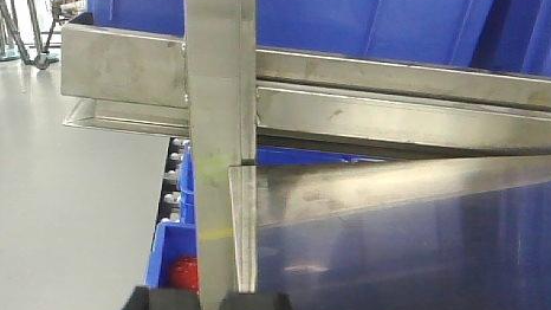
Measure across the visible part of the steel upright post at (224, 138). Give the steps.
Actual span ≈ 6.0 cm
Edge pixels: (191, 140), (254, 138)
Span in the image = sqrt((254 - 191)^2 + (140 - 138)^2) = 63 px
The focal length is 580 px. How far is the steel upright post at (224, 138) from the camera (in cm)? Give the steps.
Distance = focal length * actual span / span in the image = 580 * 6.0 / 63 = 55.2 cm
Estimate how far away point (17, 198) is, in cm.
213.1
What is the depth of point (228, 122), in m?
0.550
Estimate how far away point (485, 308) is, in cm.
33.9
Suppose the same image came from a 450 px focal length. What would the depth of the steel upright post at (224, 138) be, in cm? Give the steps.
Distance = focal length * actual span / span in the image = 450 * 6.0 / 63 = 42.9 cm
